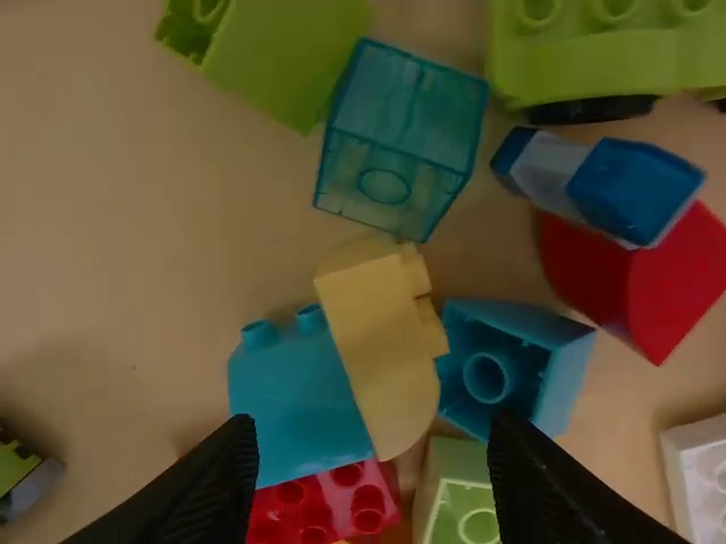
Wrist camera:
### camera to the teal hollow block at pixel (511, 363) distance pls
11.4 centimetres

### So how far away from us is the red block at pixel (319, 503) in this picture?
12.1 centimetres

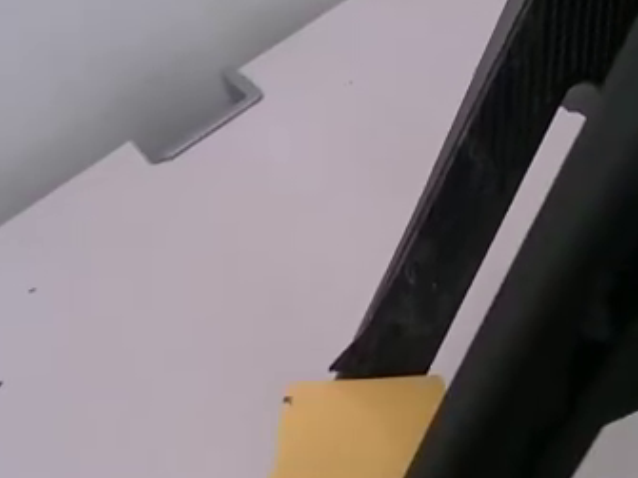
### camera to the spot at (423, 250) distance pls
9.3 centimetres

### So how far away from us is the spot at (244, 94) in this picture?
39.6 centimetres

